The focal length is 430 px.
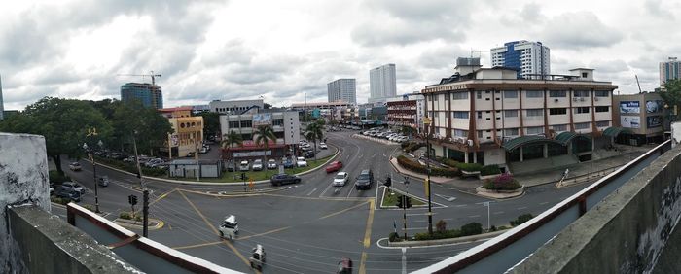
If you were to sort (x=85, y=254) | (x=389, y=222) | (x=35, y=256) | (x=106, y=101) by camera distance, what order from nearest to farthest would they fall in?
(x=85, y=254) → (x=35, y=256) → (x=389, y=222) → (x=106, y=101)

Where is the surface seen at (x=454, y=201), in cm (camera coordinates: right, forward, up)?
(860, 3266, -487)

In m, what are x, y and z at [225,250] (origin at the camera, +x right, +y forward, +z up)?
(-5.86, 22.08, -5.77)

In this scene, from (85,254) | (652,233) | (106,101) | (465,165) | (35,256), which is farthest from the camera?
(106,101)

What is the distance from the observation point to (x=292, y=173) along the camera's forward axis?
46906 mm

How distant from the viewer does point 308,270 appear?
61.7ft

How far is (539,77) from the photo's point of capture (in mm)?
52281

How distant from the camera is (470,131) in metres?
44.5

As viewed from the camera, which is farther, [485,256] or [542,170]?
[542,170]

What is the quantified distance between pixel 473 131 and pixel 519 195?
1191 centimetres

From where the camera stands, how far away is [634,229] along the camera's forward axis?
545 centimetres

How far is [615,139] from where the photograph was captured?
2271 inches

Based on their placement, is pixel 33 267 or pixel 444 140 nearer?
pixel 33 267

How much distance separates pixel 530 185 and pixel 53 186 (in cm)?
4295

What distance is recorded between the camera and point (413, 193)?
35625mm

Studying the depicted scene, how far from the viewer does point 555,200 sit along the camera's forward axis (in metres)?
30.6

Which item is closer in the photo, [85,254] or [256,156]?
[85,254]

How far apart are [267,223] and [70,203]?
70.5 feet

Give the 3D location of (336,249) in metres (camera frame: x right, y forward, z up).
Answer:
(-0.22, 21.70, -5.62)

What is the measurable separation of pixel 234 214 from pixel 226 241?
260 inches

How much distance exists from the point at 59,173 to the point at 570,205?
4831cm

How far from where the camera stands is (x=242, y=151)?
61.5 metres

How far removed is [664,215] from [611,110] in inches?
2152
